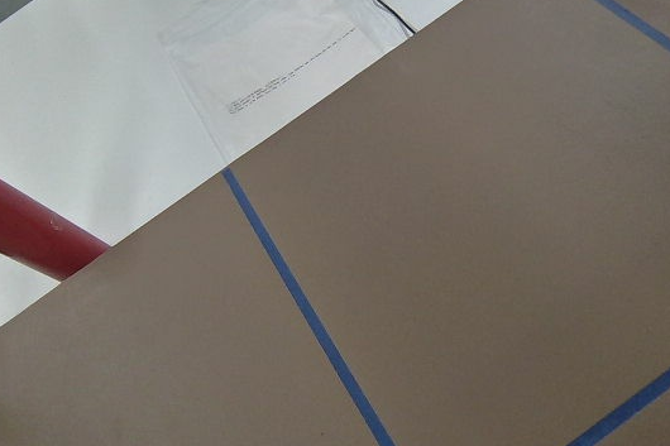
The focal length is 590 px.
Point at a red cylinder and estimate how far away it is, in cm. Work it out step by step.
Position in the image: (8, 220)
Opposite edges: (7, 255), (39, 203)
Span in pixels = sqrt((39 - 7)**2 + (255 - 203)**2) = 61 px
Real span ~ 6.0 cm
Depth = focal length * real span / span in pixels = 590 * 6.0 / 61 = 58.0 cm
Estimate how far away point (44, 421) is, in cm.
53.0
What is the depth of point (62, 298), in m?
0.587
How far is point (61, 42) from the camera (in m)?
0.965
